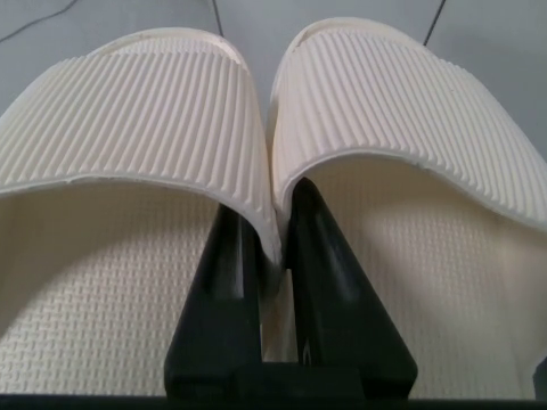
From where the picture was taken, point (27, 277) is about 111 millimetres away.
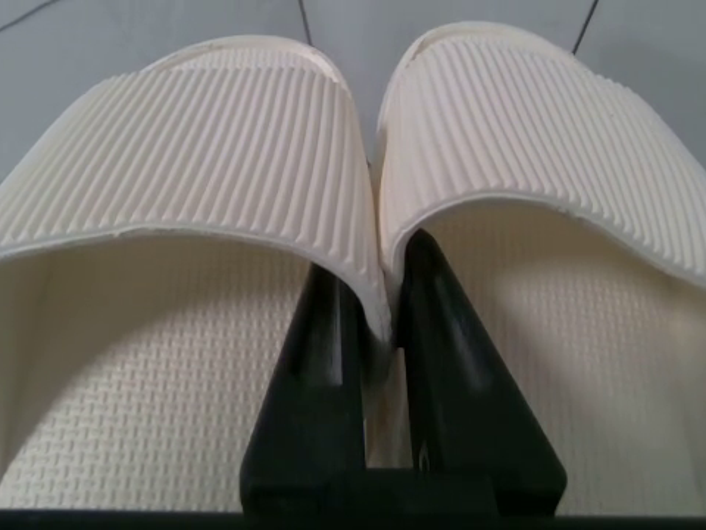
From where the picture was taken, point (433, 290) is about 91 millimetres away.
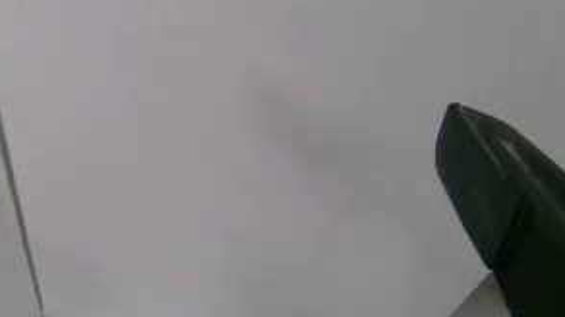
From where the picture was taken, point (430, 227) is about 305 millimetres away.
